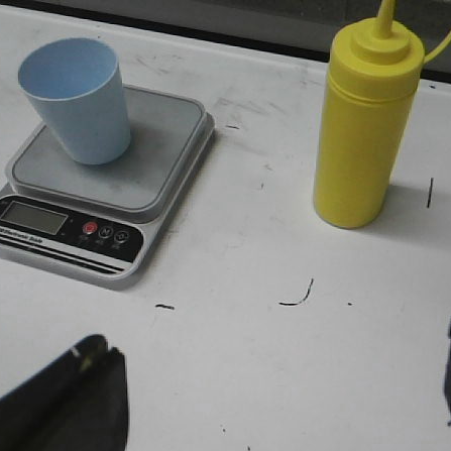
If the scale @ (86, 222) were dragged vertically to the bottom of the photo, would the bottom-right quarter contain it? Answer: No
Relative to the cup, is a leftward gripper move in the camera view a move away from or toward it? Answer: Toward
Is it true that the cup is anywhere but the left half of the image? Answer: No
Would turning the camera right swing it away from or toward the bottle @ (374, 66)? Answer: Toward
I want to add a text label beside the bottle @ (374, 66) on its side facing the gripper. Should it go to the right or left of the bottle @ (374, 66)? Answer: Left
